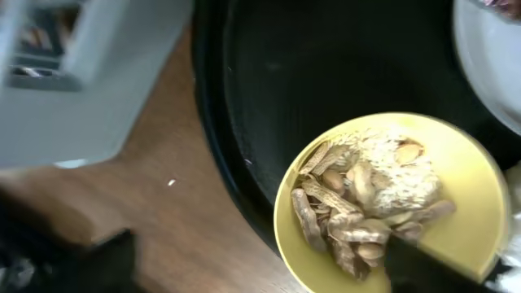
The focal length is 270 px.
Which side of the pale round plate at pixel (487, 35) would you tap to send it toward the middle of the picture, left or right?
Answer:
Right.
A puck slides from the pale round plate at pixel (487, 35) horizontally toward the left border of the image. Will it go over the image's central vertical line?
Answer:
Yes.
